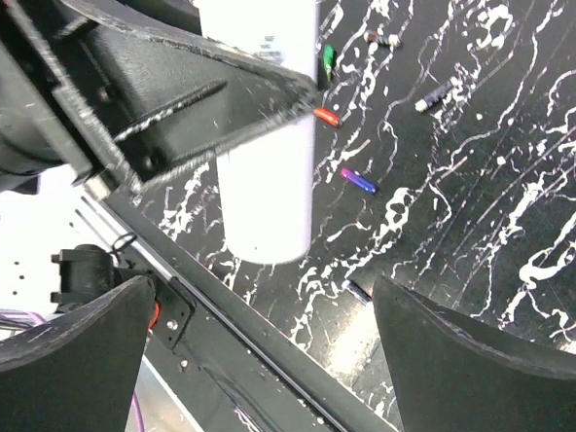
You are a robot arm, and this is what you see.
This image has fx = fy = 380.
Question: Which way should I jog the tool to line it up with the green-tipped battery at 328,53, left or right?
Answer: right

